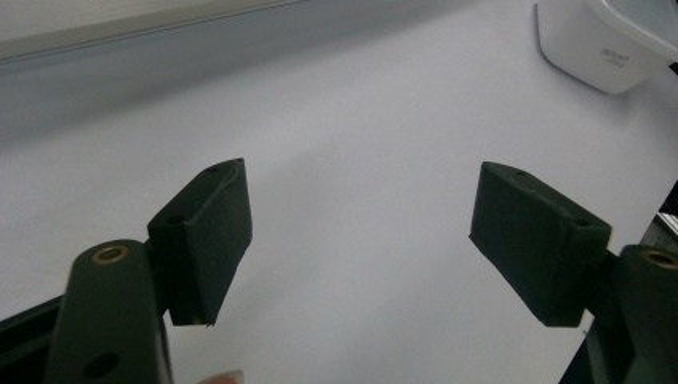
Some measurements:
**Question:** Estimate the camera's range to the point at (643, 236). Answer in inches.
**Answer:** 11.0 inches.

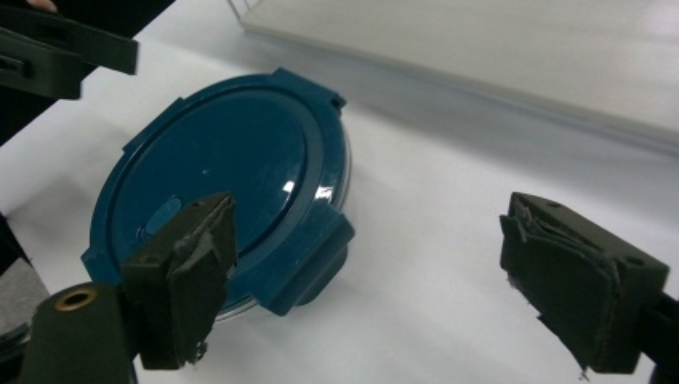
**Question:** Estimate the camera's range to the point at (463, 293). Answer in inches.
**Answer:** 7.2 inches.

